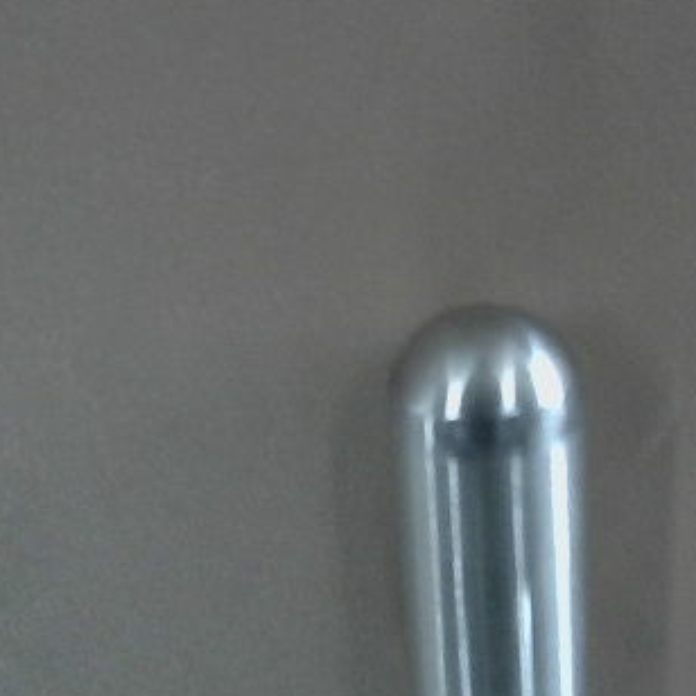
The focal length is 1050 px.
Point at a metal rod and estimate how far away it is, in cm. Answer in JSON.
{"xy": [486, 403], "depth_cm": 13.8}
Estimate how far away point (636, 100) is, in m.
0.12
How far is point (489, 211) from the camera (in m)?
0.13
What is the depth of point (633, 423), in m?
0.15
